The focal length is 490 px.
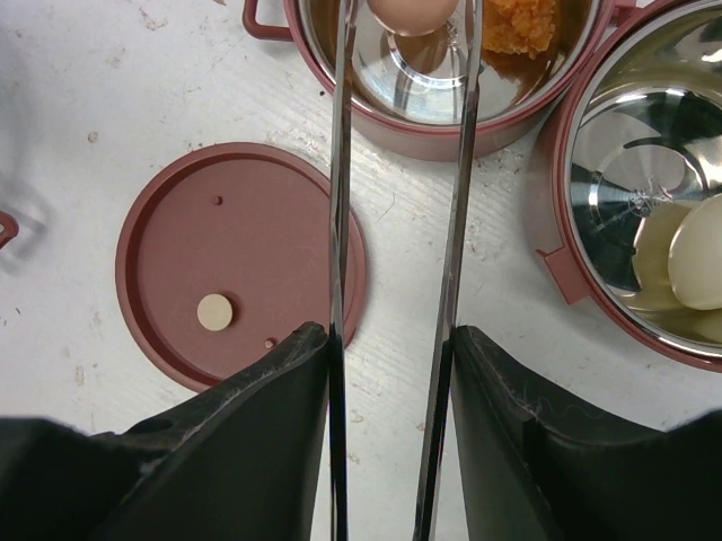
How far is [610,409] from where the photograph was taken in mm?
264

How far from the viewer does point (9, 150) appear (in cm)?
31.3

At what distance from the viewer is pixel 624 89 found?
0.232 m

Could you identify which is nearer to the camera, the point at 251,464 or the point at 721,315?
the point at 251,464

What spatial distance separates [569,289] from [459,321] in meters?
0.103

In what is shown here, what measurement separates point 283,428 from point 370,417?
20.4cm

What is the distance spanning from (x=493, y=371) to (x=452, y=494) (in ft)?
0.702

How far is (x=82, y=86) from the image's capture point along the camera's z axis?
11.97 inches

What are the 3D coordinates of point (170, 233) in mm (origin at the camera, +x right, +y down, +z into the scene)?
(-111, -21, 295)

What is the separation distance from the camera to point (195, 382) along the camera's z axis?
0.291 meters

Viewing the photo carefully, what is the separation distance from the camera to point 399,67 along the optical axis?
26.8 cm

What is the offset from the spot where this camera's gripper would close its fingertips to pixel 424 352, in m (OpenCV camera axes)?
(0.028, 0.029, 0.130)

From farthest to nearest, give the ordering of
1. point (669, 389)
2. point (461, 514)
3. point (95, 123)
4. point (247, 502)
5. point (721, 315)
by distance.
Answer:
1. point (95, 123)
2. point (461, 514)
3. point (669, 389)
4. point (721, 315)
5. point (247, 502)

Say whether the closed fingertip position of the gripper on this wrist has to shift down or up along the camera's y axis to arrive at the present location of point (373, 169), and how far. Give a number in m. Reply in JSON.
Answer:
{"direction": "up", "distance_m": 0.075}

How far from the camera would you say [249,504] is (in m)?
0.071

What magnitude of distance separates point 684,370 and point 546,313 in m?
0.082

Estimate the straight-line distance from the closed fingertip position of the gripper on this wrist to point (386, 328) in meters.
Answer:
0.134

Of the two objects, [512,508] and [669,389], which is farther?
[669,389]

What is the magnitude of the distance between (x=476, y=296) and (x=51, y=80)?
0.285 metres

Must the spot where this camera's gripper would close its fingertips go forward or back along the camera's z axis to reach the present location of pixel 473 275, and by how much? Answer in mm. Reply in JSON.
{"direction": "forward", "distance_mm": 124}

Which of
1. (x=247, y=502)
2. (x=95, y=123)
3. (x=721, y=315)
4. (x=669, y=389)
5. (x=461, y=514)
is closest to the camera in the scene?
(x=247, y=502)

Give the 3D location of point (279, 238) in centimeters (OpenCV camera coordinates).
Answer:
(-4.6, -1.9, 28.7)

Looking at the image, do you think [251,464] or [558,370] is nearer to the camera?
[251,464]

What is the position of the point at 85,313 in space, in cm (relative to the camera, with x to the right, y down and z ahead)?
(-16.8, 2.7, 31.1)

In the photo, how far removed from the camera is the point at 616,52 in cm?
17.2

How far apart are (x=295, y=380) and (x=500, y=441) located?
4.2 cm

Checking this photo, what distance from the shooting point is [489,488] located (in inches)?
3.51
